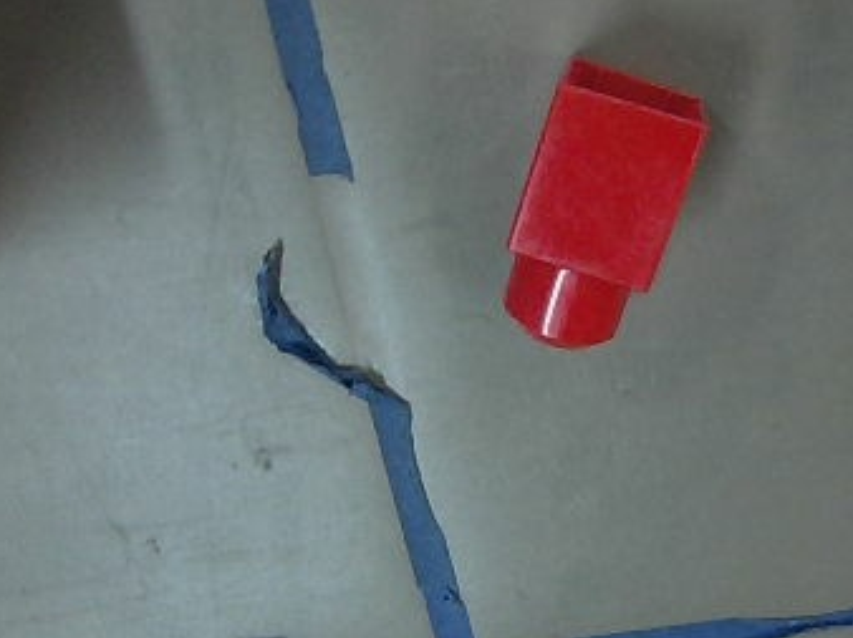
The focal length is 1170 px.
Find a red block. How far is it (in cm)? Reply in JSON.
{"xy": [619, 142], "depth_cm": 23.0}
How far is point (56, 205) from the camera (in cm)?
27.5
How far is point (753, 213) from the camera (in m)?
0.264
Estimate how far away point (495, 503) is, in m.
0.290
